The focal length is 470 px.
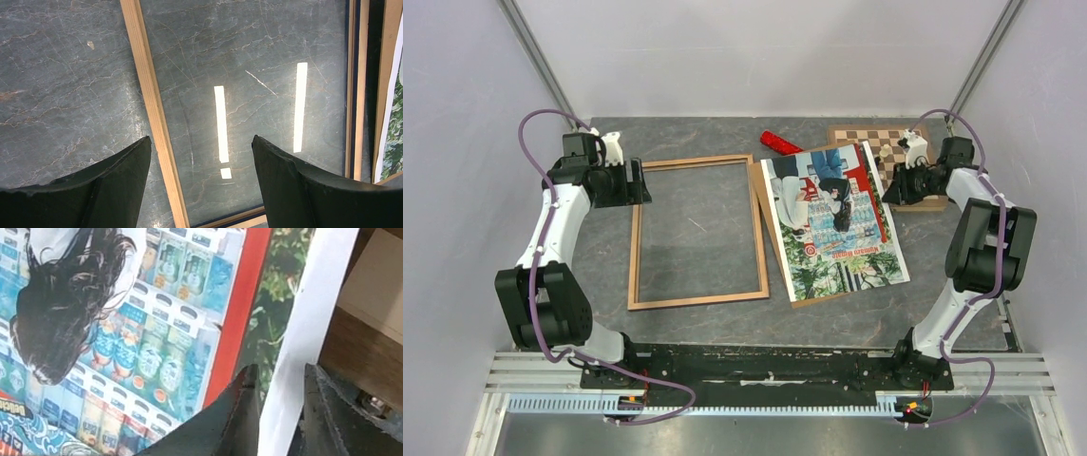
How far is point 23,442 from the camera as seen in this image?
10.17 inches

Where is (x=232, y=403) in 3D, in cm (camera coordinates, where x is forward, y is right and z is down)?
(10.9, 0.8, 1.4)

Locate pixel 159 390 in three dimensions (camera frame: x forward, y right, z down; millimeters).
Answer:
(198, -16, 20)

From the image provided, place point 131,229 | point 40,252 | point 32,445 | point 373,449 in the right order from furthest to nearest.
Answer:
point 32,445
point 40,252
point 131,229
point 373,449

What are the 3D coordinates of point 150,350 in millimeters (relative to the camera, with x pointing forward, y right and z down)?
(196, -19, 3)

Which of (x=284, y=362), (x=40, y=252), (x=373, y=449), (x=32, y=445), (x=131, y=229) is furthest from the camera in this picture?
(x=32, y=445)

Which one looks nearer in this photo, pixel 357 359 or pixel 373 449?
pixel 373 449

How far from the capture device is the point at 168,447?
0.282 feet

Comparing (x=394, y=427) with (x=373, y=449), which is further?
(x=394, y=427)

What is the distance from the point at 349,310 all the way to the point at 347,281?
11mm

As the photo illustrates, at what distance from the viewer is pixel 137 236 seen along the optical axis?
0.612 feet

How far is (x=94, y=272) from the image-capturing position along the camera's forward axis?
8.00 inches

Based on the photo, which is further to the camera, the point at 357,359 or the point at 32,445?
the point at 32,445

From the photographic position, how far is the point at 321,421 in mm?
96

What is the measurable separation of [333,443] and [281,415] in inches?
3.19

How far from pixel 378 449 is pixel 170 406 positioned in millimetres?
127

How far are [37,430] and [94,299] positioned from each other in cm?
8.3

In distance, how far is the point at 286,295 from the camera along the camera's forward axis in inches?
5.91

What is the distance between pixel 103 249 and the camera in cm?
19.8

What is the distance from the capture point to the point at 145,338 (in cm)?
19.6

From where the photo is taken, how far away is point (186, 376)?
0.19m

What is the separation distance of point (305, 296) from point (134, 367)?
0.09m

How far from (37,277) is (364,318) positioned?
145mm
